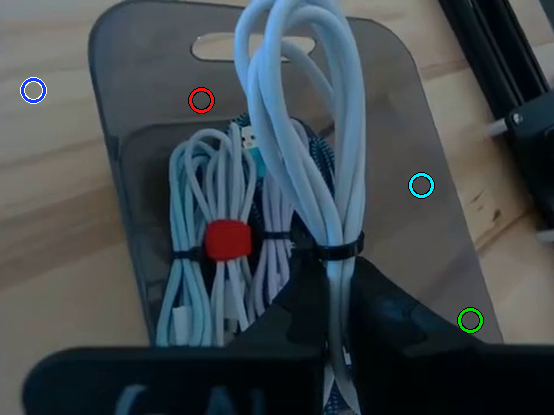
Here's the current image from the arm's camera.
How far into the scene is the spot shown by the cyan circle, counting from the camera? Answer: The camera is 279 mm from the spot shown by the cyan circle.
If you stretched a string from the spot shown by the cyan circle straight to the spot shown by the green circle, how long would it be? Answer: They're about 107 mm apart.
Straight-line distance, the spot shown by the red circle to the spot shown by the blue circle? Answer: Straight line: 81 mm.
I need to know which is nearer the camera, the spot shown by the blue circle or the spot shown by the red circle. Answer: Going with the spot shown by the blue circle.
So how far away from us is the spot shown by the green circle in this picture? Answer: I'd say 270 mm.
